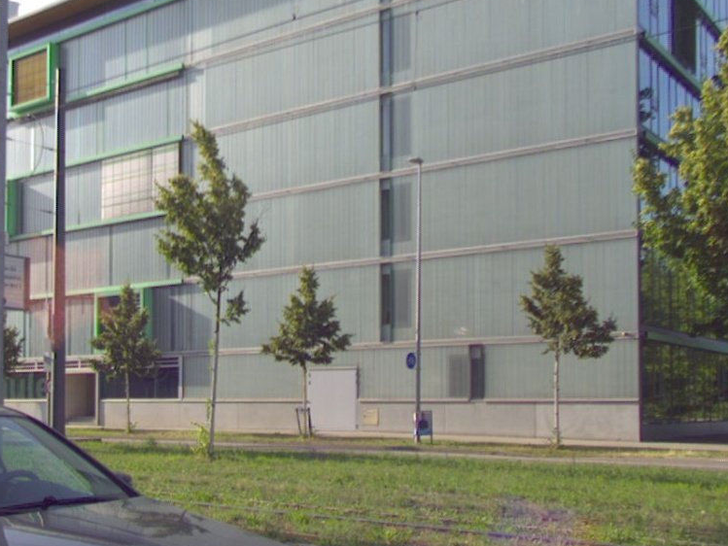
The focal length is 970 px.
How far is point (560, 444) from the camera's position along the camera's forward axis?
33142mm

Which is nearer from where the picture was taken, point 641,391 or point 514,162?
point 641,391

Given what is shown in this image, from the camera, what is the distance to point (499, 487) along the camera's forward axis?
50.3ft

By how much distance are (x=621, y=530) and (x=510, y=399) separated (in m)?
29.4

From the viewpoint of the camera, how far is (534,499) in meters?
13.8

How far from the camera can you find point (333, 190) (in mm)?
44784

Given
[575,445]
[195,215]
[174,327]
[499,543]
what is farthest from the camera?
[174,327]

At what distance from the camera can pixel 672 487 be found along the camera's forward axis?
16.1m

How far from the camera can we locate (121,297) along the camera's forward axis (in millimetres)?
49884

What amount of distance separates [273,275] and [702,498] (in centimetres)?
3333

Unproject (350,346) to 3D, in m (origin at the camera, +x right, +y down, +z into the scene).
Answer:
(-0.61, 2.83, 38.80)

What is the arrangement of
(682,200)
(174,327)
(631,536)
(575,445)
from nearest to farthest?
1. (631,536)
2. (682,200)
3. (575,445)
4. (174,327)

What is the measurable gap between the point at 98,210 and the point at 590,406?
2828 centimetres

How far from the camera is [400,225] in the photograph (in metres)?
42.7

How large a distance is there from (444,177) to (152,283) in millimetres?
16680

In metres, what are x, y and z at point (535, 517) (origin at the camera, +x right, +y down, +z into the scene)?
(1.89, 2.70, 11.34)

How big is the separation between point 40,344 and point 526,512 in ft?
153

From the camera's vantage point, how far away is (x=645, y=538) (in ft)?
32.5

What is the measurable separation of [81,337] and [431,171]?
72.5ft

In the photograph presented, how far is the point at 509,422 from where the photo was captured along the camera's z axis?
1548 inches

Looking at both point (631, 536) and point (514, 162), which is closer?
point (631, 536)

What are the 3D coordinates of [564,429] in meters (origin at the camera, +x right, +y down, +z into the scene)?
(7.35, 5.78, 38.18)

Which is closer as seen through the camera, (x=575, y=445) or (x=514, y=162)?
(x=575, y=445)
